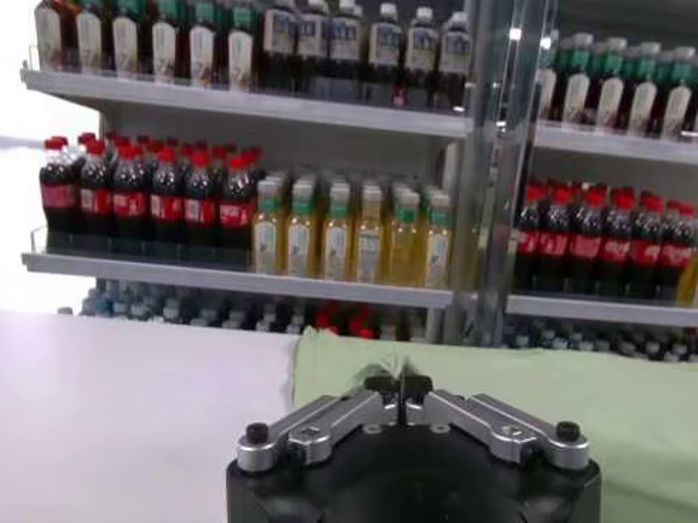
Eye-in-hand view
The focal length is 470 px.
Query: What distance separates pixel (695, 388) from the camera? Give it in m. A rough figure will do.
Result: 0.46 m.
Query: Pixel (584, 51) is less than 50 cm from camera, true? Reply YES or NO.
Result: NO.
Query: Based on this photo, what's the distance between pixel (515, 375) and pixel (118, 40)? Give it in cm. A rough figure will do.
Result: 94 cm.
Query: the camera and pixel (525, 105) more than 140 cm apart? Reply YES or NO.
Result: NO.
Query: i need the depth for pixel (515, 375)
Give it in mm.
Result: 456 mm.
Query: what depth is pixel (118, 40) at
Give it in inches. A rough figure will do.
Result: 37 in.
